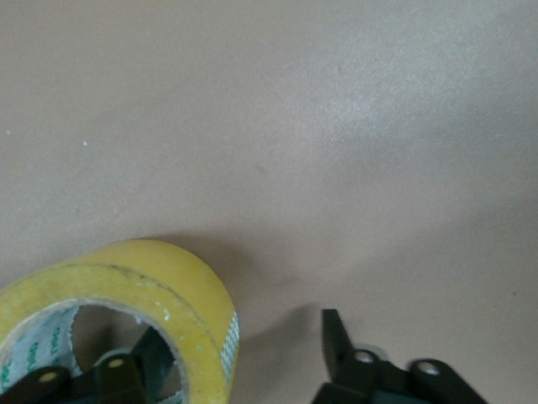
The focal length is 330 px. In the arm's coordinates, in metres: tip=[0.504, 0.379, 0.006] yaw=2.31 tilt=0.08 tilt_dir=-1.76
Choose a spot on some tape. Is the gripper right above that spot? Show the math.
Tape: at (148, 279)
Going straight down, the gripper lands at: (249, 321)
Gap right in the image ≈ -0.034 m
Gap up in the image ≈ 0.032 m
Image right, in the arm's axes = (cos(yaw), sin(yaw)) = (cos(2.31), sin(2.31)) = (-0.674, 0.739)
Image up, in the arm's axes = (-sin(yaw), cos(yaw)) = (-0.739, -0.674)
Move = gap right × image right + gap up × image up = -0.034 × (-0.674, 0.739) + 0.032 × (-0.739, -0.674) = (-0.001, -0.047) m
Goal = tip + move = (0.504, 0.379) + (-0.001, -0.047) = (0.503, 0.332) m
Length of the move = √((-0.001)² + (-0.047)²) = 0.047 m
Lined up (within 0.02 m)? 0.047 ≥ 0.02, so no
